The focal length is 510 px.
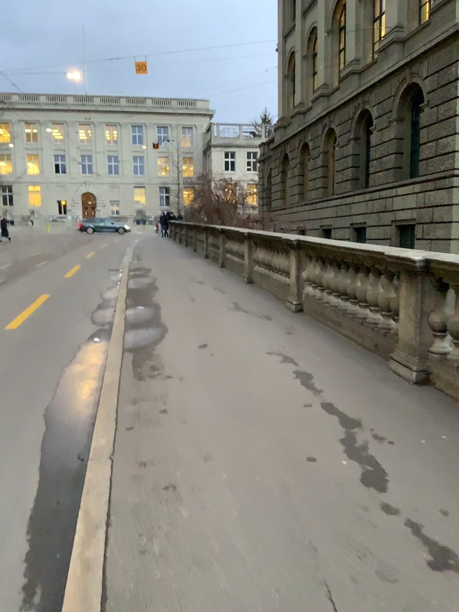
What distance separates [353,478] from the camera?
2.84m

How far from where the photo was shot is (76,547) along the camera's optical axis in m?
2.35

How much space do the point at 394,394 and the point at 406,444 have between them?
865mm

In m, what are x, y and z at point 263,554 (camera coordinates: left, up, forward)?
(-0.15, -1.14, 2.27)

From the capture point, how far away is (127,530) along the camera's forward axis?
8.06 ft

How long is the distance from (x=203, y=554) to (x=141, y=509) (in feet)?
1.61

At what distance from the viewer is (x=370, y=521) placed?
8.07ft

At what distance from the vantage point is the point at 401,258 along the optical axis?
4418 mm

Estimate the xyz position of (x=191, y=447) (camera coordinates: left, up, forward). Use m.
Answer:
(0.24, -0.96, 3.31)

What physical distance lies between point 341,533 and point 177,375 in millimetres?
2572

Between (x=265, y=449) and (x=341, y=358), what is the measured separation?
6.52ft

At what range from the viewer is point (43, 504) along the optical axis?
2.84 metres

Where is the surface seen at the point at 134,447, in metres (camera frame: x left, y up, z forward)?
(0.62, -0.97, 3.33)

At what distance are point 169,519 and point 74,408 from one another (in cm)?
195

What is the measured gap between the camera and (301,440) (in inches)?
132

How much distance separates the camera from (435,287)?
13.3ft

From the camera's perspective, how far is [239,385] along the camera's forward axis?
4.42m

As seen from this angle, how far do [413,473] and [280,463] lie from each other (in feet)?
2.48
